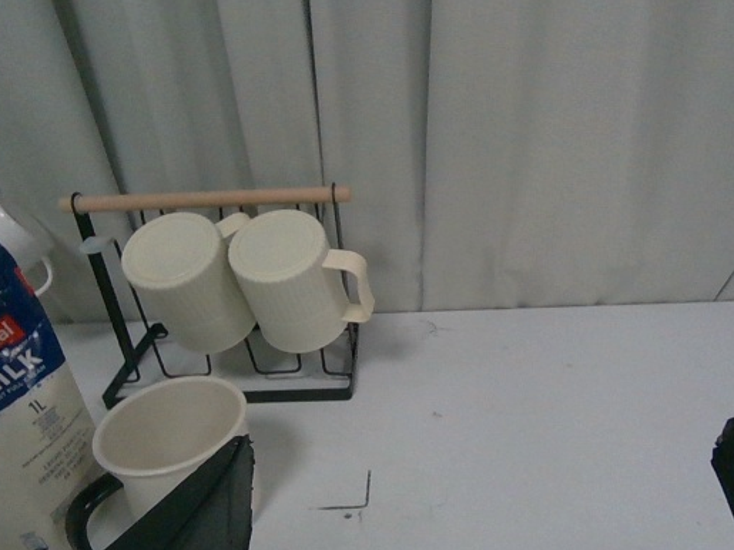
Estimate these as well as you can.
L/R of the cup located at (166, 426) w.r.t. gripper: left
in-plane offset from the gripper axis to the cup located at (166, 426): left by 7in, down by 8in
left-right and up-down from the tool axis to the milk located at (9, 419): left by 9in, down by 5in
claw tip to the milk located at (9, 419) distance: 13in
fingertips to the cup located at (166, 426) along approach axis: 9in
